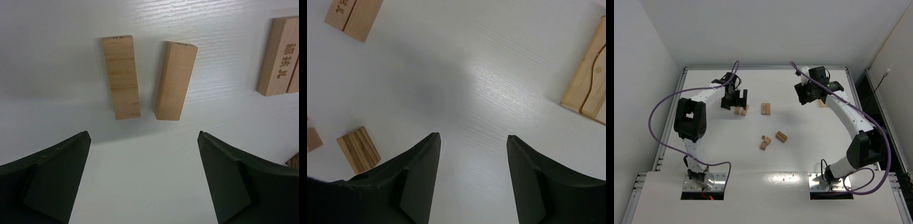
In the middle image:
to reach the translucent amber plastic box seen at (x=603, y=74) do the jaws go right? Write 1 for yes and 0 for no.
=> 1
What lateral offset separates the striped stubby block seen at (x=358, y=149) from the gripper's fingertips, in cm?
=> Maybe 16.5 centimetres to the left.
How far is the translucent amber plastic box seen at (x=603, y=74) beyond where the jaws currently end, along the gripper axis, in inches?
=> 7.1 inches from the fingertips.
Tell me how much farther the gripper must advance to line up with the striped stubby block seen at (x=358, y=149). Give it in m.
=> The striped stubby block seen at (x=358, y=149) is 0.070 metres ahead.
